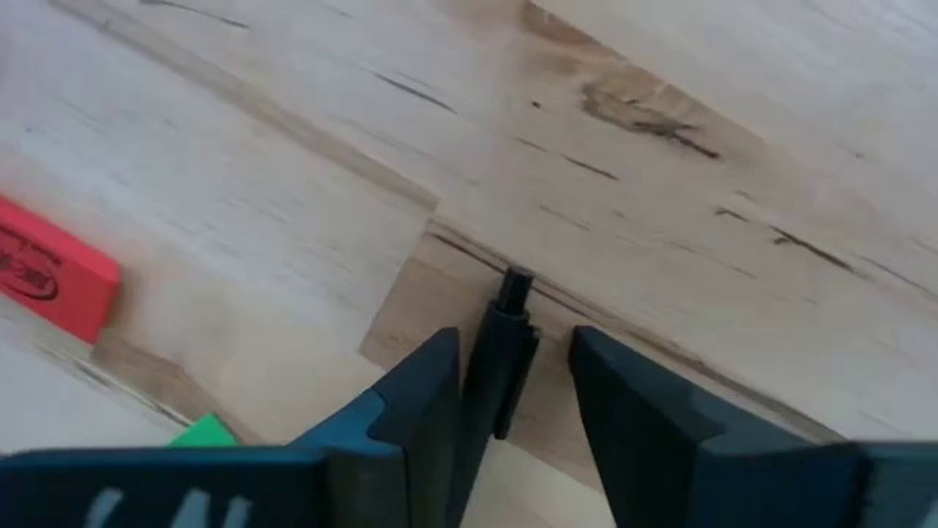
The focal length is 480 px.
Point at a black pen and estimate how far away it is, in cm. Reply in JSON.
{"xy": [504, 352], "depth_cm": 10.6}
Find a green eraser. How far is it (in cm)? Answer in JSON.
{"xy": [205, 431], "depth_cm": 12.4}
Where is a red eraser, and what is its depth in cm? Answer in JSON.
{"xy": [53, 275], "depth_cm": 11.6}
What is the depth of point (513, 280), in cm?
10.4
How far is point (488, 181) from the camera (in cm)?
10.4
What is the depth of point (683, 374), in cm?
10.9
